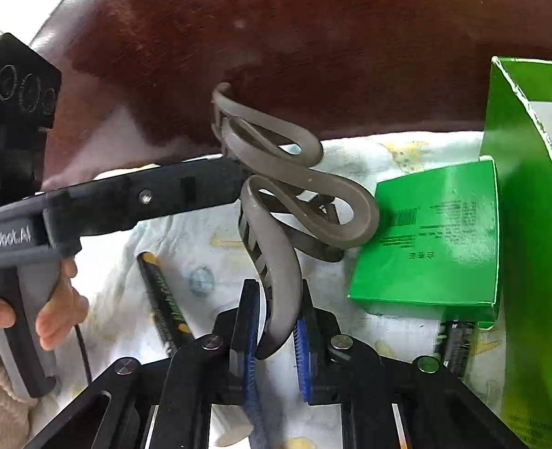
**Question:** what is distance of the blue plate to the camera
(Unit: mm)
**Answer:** I can't see the blue plate here.

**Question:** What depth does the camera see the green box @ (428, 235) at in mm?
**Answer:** 95 mm

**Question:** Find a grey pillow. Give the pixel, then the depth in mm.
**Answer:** I don't see the grey pillow anywhere in the frame.

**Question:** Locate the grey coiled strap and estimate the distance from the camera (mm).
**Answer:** (289, 186), 110 mm

